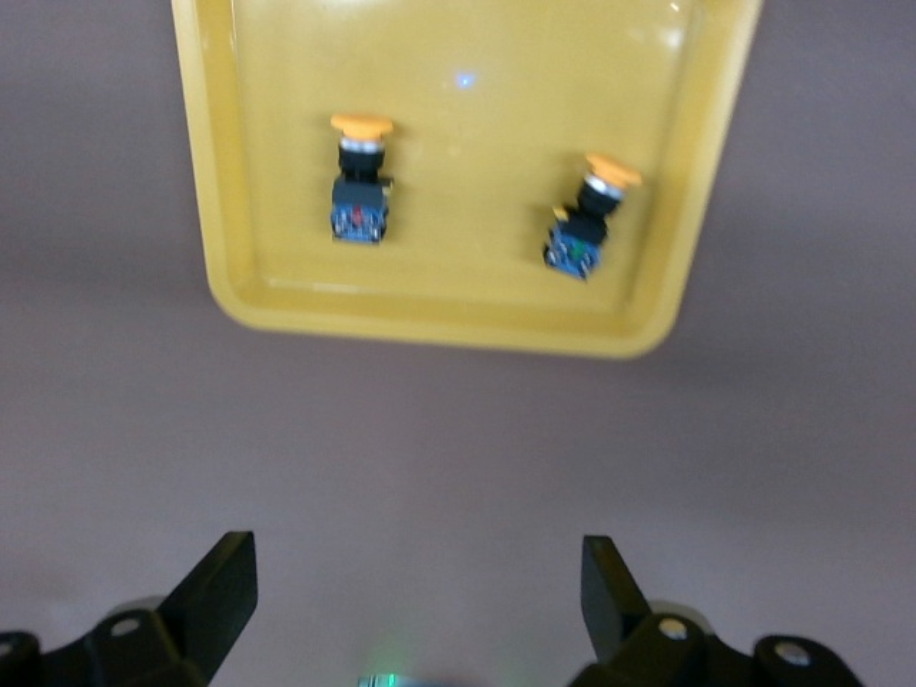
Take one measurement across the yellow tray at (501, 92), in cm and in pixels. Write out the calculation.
Physical size: about 33.6 cm
Opposite edges: (196, 178), (713, 178)
Size in pixels = 713 - 196 = 517 px
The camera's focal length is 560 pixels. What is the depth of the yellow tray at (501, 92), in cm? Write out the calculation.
Distance = focal length * physical size / size in pixels = 560 * 33.6 / 517 = 36.4 cm
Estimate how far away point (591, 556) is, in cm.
13.6
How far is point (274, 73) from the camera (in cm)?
35.6
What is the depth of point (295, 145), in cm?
37.5
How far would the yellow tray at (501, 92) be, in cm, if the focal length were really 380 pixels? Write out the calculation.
Distance = focal length * physical size / size in pixels = 380 * 33.6 / 517 = 24.7 cm
